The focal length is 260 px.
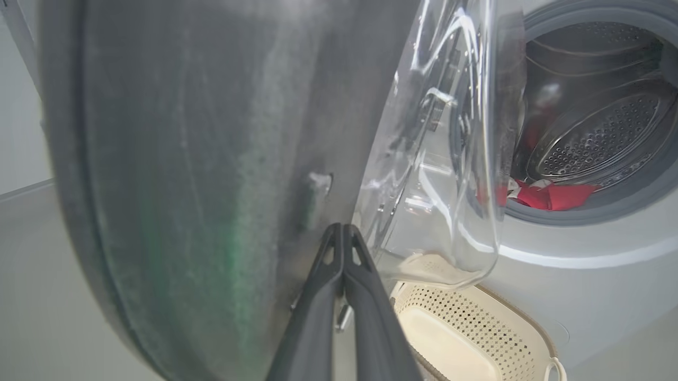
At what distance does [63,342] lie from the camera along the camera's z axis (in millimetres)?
426

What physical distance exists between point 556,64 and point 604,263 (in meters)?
0.41

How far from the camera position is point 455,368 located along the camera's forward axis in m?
0.53

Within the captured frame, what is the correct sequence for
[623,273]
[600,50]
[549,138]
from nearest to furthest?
[623,273]
[600,50]
[549,138]

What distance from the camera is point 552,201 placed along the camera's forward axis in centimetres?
44.0

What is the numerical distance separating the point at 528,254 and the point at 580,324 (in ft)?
0.56

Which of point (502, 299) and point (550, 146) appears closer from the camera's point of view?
point (502, 299)

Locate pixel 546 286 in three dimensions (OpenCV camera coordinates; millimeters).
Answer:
(388, 156, 474)

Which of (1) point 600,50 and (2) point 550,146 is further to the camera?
(2) point 550,146

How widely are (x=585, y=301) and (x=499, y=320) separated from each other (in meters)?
0.15

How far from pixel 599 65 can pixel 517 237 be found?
1.267 feet

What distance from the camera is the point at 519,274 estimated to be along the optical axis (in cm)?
49.1

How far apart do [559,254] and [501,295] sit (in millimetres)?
137

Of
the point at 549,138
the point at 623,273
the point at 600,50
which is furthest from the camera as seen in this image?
the point at 549,138

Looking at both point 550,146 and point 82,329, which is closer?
point 82,329

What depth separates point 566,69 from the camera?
1.711 feet

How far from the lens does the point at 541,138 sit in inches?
24.55

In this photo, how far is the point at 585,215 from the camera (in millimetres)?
409

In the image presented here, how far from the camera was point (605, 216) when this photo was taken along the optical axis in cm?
39.6

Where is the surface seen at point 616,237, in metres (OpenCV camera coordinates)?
(0.445, 0.056, 0.397)

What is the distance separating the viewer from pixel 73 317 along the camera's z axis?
0.46m

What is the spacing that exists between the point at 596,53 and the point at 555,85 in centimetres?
8.9

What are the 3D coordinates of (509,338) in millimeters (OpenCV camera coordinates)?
(342, 274, 513)
